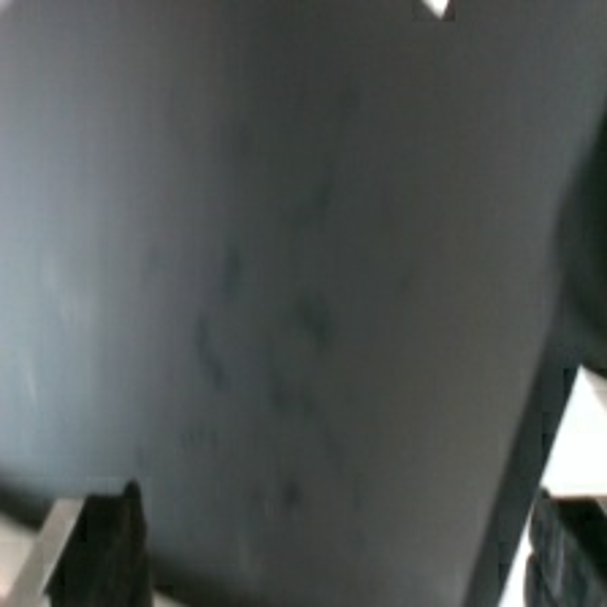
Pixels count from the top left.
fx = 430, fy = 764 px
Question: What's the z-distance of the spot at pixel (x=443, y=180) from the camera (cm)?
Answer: About 19.0cm.

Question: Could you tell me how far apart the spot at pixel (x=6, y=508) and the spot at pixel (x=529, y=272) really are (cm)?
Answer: About 29.3cm.

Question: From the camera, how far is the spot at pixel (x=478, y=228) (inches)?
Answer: About 7.6in.

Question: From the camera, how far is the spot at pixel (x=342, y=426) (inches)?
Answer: About 8.8in.

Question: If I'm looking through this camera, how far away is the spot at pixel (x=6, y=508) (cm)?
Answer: About 25.1cm.

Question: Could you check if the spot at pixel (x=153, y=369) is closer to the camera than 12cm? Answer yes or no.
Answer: No.

